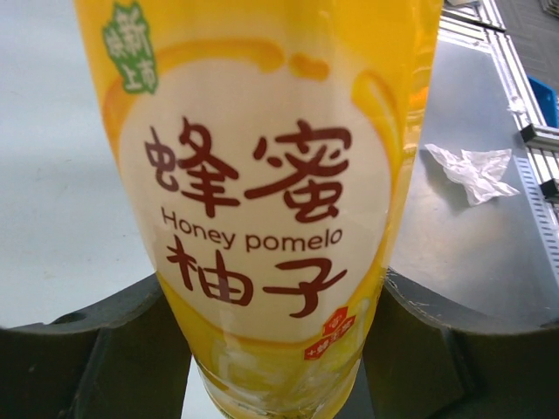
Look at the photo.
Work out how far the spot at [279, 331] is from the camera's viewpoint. roughly 8.0 cm
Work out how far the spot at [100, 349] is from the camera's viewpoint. roughly 6.4 cm
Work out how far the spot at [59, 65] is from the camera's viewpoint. roughly 44.7 cm
